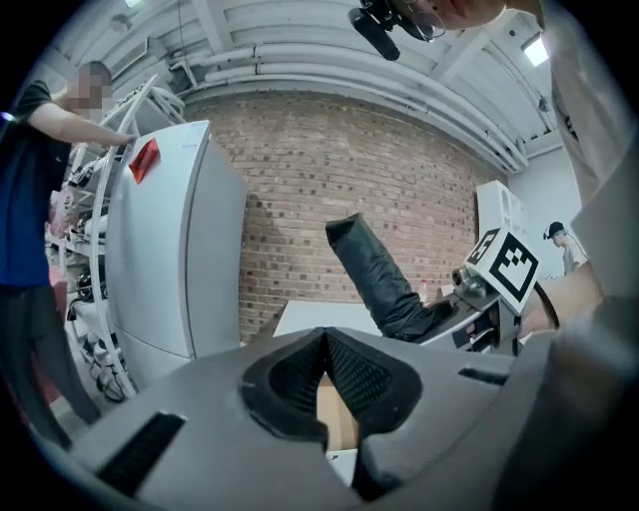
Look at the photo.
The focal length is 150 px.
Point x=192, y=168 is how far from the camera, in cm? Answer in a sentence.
The estimated depth of point x=192, y=168 from the camera is 37.0 cm.
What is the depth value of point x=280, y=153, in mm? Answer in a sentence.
The estimated depth of point x=280, y=153 from the camera is 971 mm.
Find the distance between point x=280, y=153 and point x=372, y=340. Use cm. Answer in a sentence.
The 3D distance between point x=280, y=153 and point x=372, y=340 comes to 124.3 cm.
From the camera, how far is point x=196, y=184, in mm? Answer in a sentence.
Measured from the camera, point x=196, y=184 is 413 mm away.
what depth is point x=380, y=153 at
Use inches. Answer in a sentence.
The depth of point x=380, y=153 is 41.3 in.
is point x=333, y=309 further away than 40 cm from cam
Yes.
